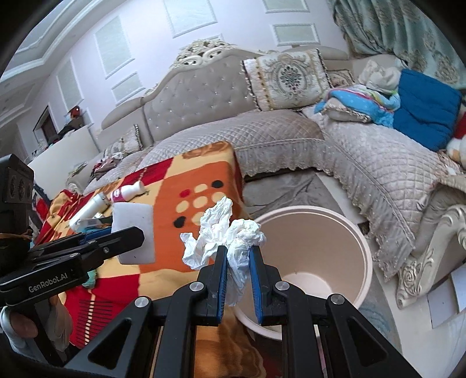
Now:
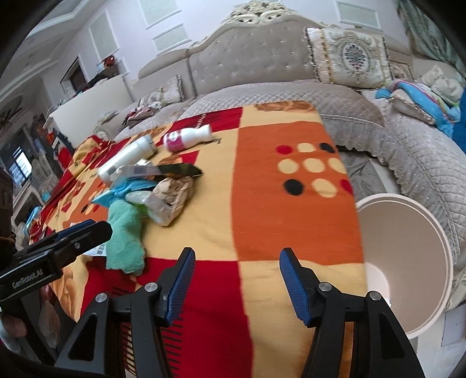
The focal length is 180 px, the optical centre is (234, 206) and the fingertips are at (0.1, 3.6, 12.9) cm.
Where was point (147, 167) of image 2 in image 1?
[97, 220]
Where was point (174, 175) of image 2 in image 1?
[110, 224]
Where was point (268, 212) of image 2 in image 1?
[160, 242]
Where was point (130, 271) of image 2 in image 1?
[86, 285]
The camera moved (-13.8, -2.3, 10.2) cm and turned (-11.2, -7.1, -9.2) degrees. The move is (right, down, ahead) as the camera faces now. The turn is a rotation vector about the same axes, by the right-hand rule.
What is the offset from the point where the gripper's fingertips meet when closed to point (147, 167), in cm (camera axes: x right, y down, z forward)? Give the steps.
Same point in image 1: (97, 220)
Lens distortion: too large to triangulate
Depth by eye ~ 27.8 cm
Right of the camera ~ -14.9 cm
Down from the camera ~ -6.6 cm
Offset = (right, down, depth) - fingertips = (-14.9, -6.6, 27.8) - (0.1, 3.6, 12.9) = (-15.0, -10.2, 14.9) cm
Is that point where the fingertips would close? no
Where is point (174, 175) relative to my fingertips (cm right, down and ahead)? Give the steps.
Same point in image 1: (110, 224)
Lens distortion: too large to triangulate
Depth by eye ~ 24.0 cm
Right of the camera ~ -8.4 cm
Down from the camera ~ -4.4 cm
Offset = (right, down, depth) - fingertips = (-8.4, -4.4, 24.0) - (0.1, 3.6, 12.9) = (-8.5, -8.0, 11.1) cm
Is that point where the fingertips would close? no
